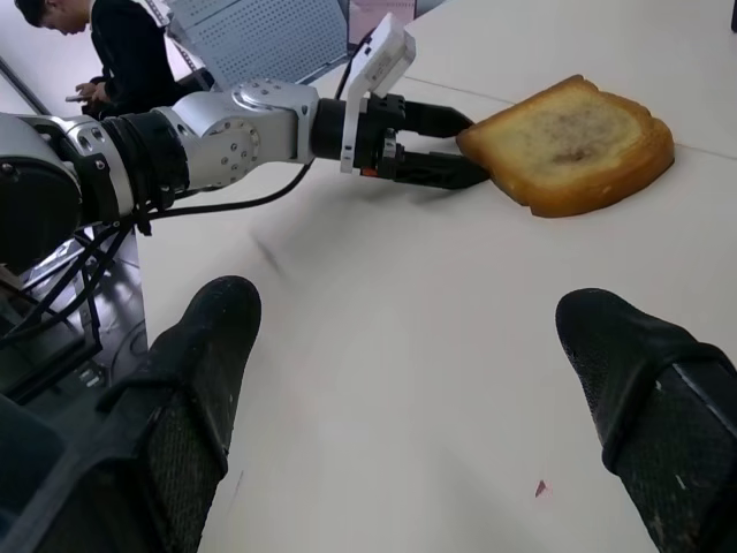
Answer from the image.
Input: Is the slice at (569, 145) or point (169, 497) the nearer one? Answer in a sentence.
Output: Depth-wise, of the slice at (569, 145) and point (169, 497), the nearer is point (169, 497).
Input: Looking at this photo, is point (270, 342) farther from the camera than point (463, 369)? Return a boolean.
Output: True
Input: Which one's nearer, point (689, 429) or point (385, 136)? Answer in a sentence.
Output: Between point (689, 429) and point (385, 136), the one closer to the camera is point (689, 429).
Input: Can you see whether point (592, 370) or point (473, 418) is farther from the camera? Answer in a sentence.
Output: Of point (592, 370) and point (473, 418), the more distant from the viewpoint is point (473, 418).
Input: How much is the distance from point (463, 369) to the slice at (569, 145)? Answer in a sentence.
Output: The slice at (569, 145) lies at a distance from point (463, 369) of about 184mm.
